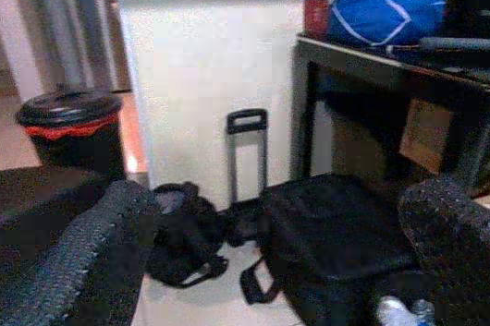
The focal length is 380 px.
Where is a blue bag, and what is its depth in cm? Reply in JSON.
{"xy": [387, 5], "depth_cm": 88.2}
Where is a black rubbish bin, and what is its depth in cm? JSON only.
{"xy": [70, 125], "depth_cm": 124.2}
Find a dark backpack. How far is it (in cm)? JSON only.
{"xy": [189, 237], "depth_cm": 97.9}
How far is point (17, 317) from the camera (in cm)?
5.3
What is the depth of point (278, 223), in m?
1.014
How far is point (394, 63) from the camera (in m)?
0.791
